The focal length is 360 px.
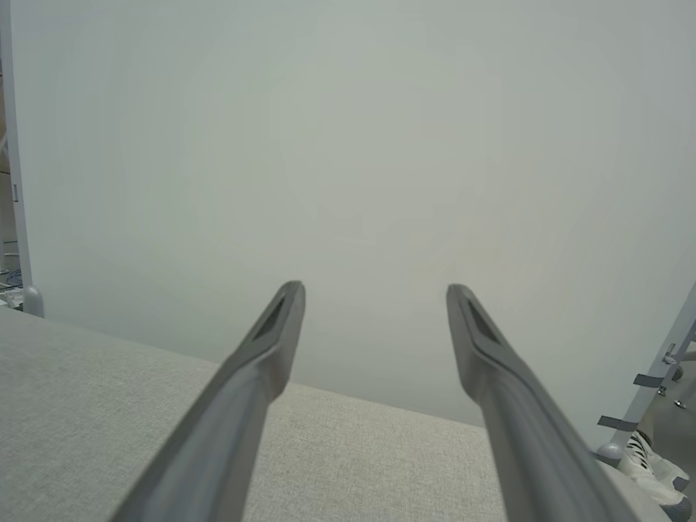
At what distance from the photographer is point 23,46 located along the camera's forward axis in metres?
0.60

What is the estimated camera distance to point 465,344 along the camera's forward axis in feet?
0.28

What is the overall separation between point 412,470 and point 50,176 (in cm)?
78.9

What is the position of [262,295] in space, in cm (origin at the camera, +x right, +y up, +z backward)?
(-15.2, -6.1, -63.9)

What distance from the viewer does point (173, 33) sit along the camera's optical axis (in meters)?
0.54

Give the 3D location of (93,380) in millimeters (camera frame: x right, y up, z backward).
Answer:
(-264, -124, -372)

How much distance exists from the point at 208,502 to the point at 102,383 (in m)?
0.40

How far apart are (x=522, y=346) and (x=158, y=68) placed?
0.73 meters

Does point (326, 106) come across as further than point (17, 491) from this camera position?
Yes

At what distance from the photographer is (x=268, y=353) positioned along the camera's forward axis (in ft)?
0.27

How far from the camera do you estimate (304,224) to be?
1.918 ft

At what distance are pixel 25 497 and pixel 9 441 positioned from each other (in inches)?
2.51

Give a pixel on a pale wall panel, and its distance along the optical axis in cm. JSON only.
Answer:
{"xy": [363, 144], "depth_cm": 52.8}

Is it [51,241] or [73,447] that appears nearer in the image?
[73,447]

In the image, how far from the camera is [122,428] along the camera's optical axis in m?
0.32

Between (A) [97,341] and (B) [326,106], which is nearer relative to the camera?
(A) [97,341]

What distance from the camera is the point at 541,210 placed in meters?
0.50

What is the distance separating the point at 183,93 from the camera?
1.854 feet
